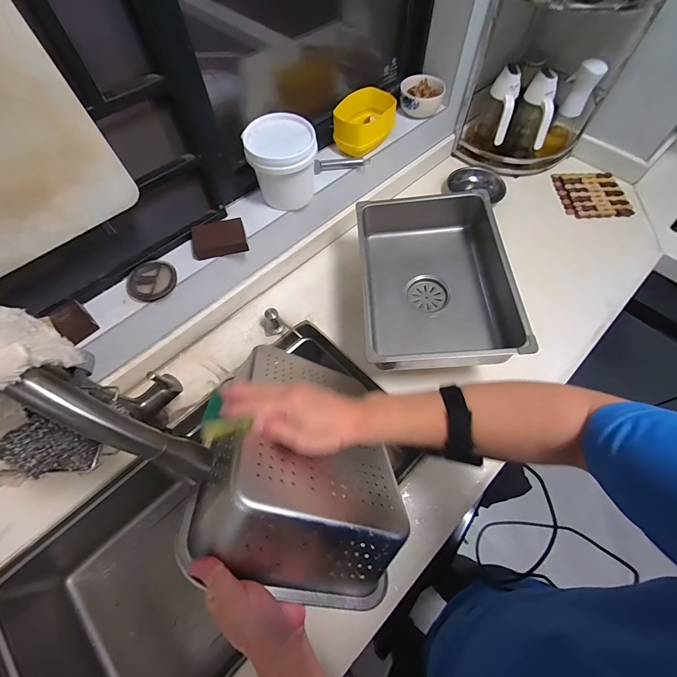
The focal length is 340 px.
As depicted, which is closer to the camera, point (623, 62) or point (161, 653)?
point (161, 653)

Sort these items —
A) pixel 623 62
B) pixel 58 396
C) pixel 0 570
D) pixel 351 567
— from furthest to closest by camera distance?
pixel 623 62 → pixel 0 570 → pixel 351 567 → pixel 58 396

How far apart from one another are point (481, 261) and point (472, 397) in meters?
0.40

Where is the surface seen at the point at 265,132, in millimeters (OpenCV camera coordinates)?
(-131, -368, 602)

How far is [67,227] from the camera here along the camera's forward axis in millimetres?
448

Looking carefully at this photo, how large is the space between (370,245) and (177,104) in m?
0.41

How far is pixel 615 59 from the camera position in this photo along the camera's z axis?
760 millimetres

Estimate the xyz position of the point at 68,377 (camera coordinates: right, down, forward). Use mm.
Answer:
(-334, 48, 418)

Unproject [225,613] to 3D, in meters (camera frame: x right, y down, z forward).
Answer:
(-0.104, 0.253, 0.310)

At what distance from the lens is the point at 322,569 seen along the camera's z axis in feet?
1.17

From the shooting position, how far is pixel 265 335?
714 mm

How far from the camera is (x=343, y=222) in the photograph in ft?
2.59

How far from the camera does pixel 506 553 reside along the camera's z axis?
1.15 m

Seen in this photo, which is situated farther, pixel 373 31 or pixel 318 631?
pixel 373 31

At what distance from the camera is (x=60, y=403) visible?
0.26 m

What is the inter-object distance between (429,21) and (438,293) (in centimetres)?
59.4

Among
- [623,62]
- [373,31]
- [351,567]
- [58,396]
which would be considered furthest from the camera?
[373,31]

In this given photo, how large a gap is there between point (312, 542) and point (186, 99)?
61.8 cm

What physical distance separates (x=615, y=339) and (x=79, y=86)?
1386mm

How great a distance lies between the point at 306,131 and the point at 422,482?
0.65 metres

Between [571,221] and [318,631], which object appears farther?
[571,221]

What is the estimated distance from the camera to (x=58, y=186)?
0.41 metres

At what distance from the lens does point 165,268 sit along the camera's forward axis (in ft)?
1.96
